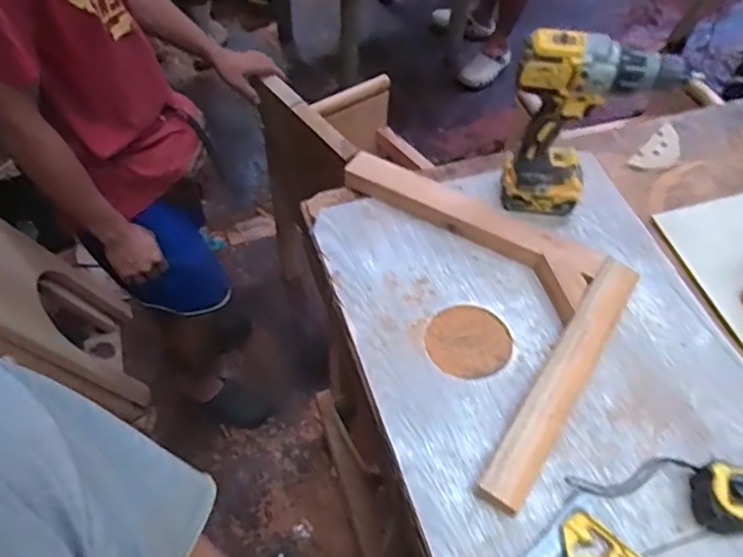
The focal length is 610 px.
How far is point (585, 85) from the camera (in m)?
0.808
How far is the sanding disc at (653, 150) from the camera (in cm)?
101.9
